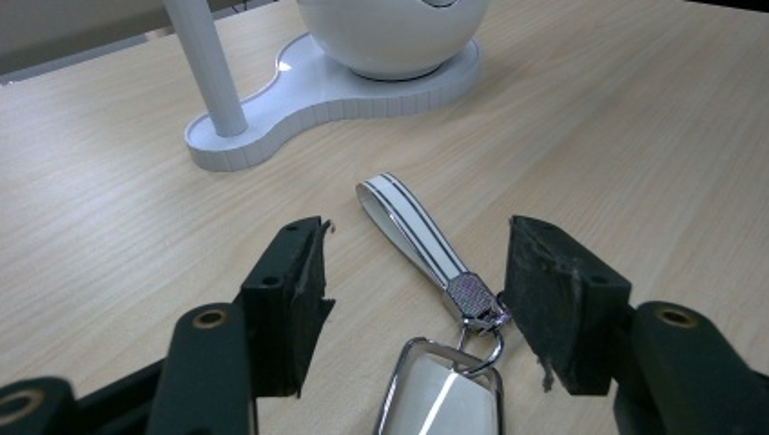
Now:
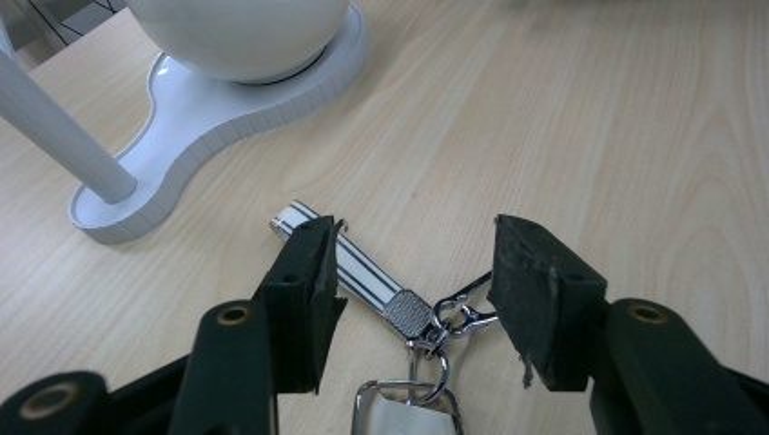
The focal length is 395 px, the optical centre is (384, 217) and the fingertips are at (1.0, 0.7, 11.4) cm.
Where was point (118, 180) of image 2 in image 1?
[236, 119]
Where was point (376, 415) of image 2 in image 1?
[417, 371]
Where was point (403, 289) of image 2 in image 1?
[469, 271]
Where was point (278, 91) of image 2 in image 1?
[390, 88]
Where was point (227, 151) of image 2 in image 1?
[330, 125]
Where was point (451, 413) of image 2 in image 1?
[495, 390]
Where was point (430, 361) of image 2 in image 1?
[484, 338]
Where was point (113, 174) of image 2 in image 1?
[234, 113]
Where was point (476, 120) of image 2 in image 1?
[568, 157]
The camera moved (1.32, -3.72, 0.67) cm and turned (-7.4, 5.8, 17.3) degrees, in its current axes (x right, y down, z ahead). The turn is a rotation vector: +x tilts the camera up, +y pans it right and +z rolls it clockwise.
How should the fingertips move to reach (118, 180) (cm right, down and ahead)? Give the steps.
Match in image 1: (236, 119)
Lens distortion: small
Without the rotation = (236, 119) rotated by (7.4, -5.8, -17.3) degrees = (150, 117)
Parallax in y = 117 - 180 = -63 px
Pixels from centre = 117 - 217 = -100 px
Depth = (focal length * move down - pixels from centre * move ahead) / parallax = (395 * (-3.72) - (-100) * 0.67) / (-63) = (-1469.4 - (-67)) / (-63) = -1402.4 / (-63) = 22.3 cm
Right of the camera ~ -15.2 cm
Down from the camera ~ -2.1 cm
Offset = (right, down, depth) - fingertips = (-15.2, -2.1, 22.3) - (1.0, 0.7, 11.4) = (-16.2, -2.8, 10.9) cm
Between the fingers? no
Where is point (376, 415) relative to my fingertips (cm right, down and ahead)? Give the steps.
Match in image 1: (417, 371)
Lens distortion: small
Without the rotation = (417, 371) rotated by (7.4, -5.8, -17.3) degrees = (412, 305)
Parallax in y = 305 - 415 = -110 px
Pixels from centre = 305 - 217 = 88 px
Depth = (focal length * move down - pixels from centre * move ahead) / parallax = (395 * (-3.72) - 88 * 0.67) / (-110) = (-1469.4 - 58.96) / (-110) = -1528.36 / (-110) = 13.9 cm
Right of the camera = (x - centre x) * depth / focal length = (376 - 384) * 13.9 / 395 = -0.3 cm
Down from the camera = (y - centre y) * depth / focal length = (415 - 217) * 13.9 / 395 = 7.0 cm
Offset = (right, down, depth) - fingertips = (-0.3, 7.0, 13.9) - (1.0, 0.7, 11.4) = (-1.3, 6.3, 2.5) cm
Between the fingers? no
